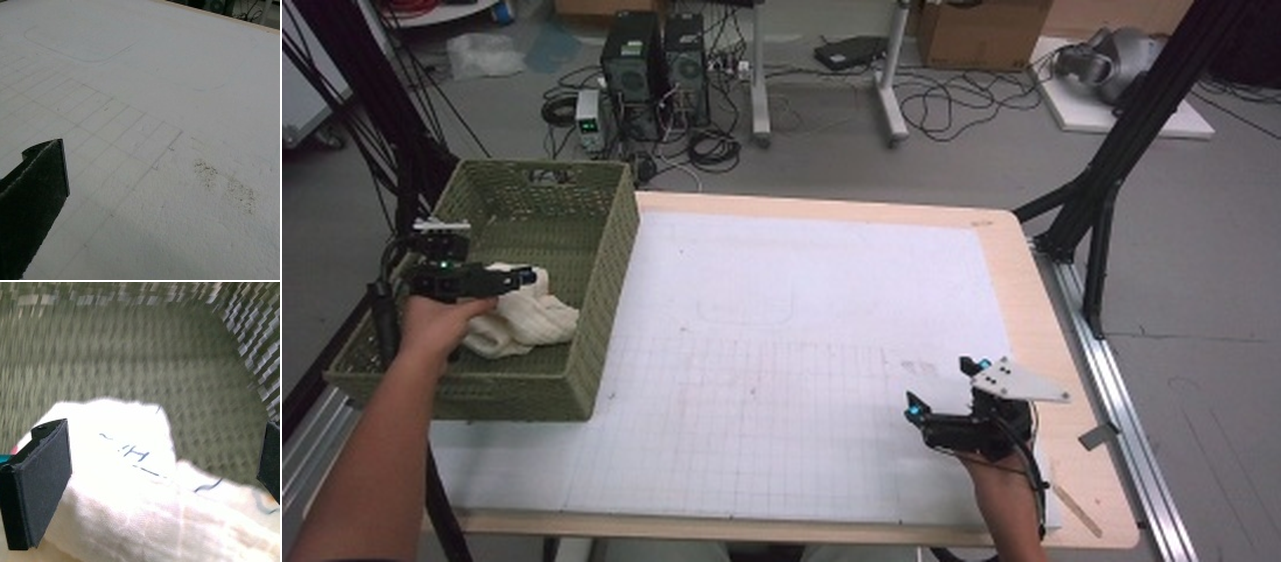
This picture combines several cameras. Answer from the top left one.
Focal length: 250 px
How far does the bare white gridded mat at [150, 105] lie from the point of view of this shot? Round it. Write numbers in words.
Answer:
twenty-four centimetres
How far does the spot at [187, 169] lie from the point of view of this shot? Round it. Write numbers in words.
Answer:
nineteen centimetres
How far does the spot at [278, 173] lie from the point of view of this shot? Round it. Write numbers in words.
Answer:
nineteen centimetres
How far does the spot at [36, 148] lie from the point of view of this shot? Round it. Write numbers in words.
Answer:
eight centimetres
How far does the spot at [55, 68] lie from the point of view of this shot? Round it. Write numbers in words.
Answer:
twenty-nine centimetres
